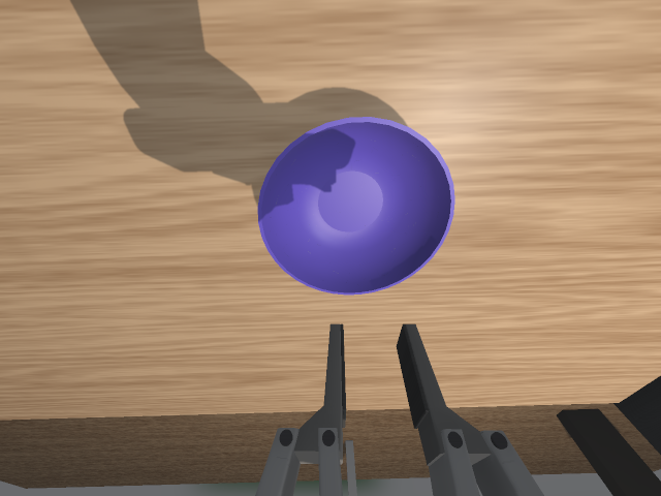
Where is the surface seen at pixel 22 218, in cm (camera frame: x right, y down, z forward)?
(-32.5, -3.1, 24.2)

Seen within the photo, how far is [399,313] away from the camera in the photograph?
1.102 ft

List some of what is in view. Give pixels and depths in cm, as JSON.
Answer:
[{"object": "bowl", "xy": [356, 206], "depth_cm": 23.5}]

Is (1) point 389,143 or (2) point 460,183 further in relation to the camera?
(2) point 460,183

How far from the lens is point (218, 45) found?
167 millimetres

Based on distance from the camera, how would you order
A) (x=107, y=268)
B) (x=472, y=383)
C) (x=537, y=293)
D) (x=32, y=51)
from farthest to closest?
(x=472, y=383), (x=537, y=293), (x=107, y=268), (x=32, y=51)

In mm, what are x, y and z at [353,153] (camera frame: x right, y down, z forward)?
(20, -83, 201)

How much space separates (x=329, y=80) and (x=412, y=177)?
10.3 centimetres

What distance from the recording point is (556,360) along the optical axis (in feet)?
1.358

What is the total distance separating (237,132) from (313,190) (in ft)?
0.269

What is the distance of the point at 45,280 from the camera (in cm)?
29.0

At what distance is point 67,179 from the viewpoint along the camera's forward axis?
219 mm

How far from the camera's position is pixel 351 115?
0.193m

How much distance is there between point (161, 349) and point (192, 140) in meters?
0.353

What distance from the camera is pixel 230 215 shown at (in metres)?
0.243

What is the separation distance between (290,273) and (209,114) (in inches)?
6.01

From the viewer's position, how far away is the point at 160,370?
414 millimetres

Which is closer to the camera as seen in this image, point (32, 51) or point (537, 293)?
point (32, 51)
